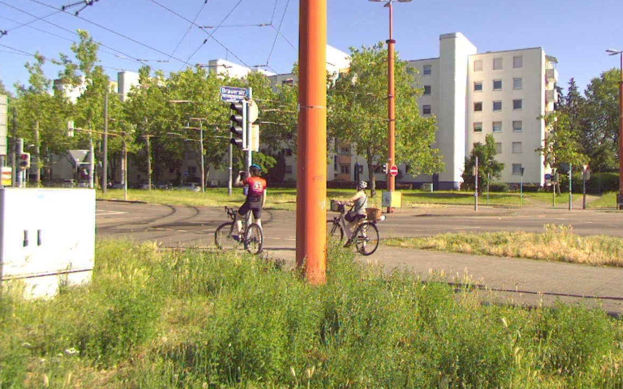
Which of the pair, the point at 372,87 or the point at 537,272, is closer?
the point at 537,272

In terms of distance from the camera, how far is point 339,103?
5332 centimetres

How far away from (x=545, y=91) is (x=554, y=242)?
217 ft

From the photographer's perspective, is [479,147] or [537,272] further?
[479,147]

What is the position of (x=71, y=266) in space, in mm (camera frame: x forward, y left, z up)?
(7356, 3227, -932)

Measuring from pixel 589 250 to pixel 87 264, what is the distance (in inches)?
382

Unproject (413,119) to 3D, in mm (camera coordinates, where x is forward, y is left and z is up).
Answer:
(56340, -11092, 7887)

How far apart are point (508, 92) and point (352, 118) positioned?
96.8 ft

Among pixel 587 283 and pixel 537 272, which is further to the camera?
pixel 537 272

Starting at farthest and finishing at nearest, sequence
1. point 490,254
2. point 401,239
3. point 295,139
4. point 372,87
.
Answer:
point 372,87 → point 401,239 → point 490,254 → point 295,139

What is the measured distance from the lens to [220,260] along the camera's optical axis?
7914mm

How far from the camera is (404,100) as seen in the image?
57922 mm

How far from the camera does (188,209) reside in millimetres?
30632

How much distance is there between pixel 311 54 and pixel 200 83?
159ft

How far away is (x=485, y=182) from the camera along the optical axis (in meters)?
66.2

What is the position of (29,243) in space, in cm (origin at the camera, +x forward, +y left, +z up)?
(697, 358, -59)

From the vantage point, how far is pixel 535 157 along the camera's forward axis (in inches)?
2667

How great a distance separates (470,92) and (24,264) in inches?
2813

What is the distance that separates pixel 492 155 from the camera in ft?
232

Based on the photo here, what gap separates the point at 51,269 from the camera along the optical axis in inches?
281

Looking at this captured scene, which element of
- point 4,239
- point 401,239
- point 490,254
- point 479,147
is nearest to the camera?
point 4,239

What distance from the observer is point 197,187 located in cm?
5608

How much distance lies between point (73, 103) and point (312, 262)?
44.2m
